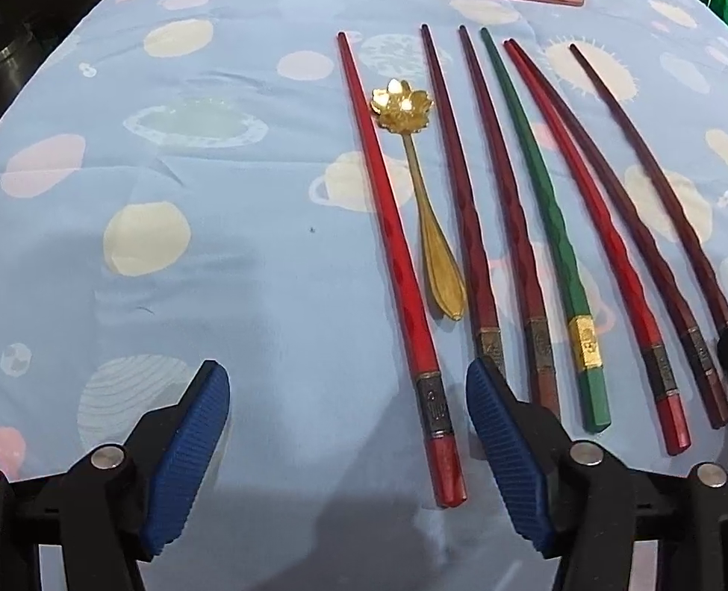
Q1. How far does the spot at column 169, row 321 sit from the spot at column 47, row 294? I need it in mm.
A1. 54 millimeters.

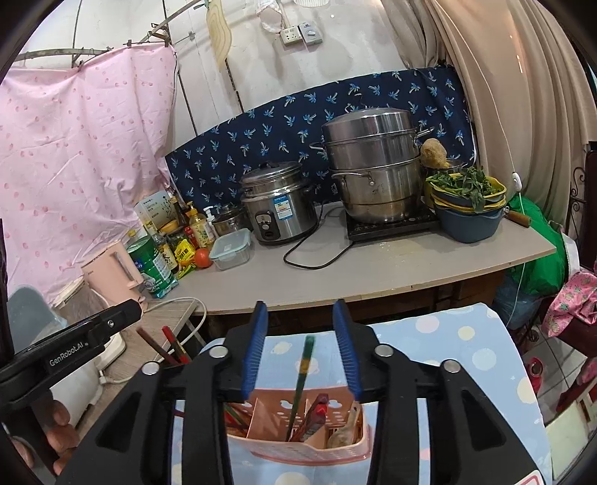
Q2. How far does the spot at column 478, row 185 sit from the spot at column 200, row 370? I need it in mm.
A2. 619 millimeters.

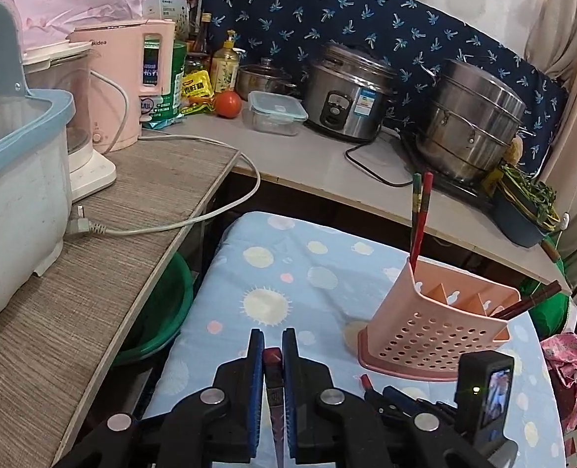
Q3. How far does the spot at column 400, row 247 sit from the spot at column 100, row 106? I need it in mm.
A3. 692 millimeters.

